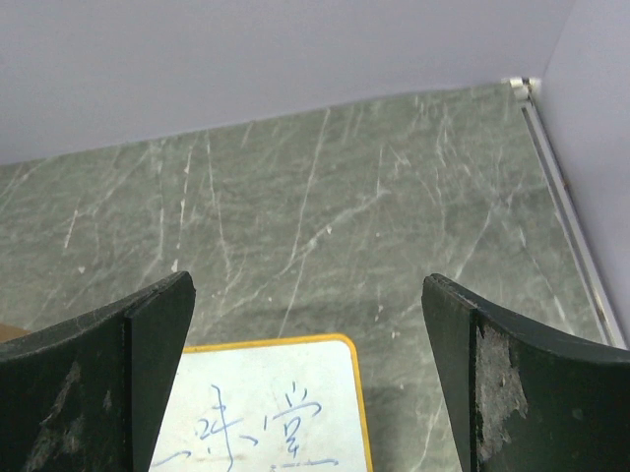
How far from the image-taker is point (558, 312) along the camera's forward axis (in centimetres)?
50.9

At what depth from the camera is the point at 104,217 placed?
709mm

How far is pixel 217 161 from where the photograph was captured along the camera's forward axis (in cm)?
71.9

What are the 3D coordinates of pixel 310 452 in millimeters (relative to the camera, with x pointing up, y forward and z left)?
(-245, 429, 13)

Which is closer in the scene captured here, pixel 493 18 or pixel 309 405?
pixel 309 405

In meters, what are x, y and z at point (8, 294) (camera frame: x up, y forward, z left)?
(-0.108, 0.674, 0.553)

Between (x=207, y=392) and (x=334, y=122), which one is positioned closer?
(x=207, y=392)

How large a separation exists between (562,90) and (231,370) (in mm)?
643

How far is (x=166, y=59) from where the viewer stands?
62.0cm

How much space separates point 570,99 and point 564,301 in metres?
0.31

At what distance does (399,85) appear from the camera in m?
0.70

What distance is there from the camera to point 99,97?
2.239ft

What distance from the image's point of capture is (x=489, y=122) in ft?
2.15

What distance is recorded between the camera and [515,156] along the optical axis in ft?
2.03

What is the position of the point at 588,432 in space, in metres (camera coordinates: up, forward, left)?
(-0.032, 0.061, -0.043)

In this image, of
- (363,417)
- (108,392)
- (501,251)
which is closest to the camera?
(108,392)

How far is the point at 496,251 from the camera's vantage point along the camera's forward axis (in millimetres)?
558

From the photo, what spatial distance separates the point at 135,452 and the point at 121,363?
1.01 inches

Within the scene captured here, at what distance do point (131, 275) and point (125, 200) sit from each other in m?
0.16

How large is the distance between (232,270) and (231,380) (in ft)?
0.72

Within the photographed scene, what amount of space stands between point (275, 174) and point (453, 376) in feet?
1.96

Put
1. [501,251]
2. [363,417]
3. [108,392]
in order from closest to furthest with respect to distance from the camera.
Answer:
[108,392] < [363,417] < [501,251]

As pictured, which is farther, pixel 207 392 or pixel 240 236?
pixel 240 236
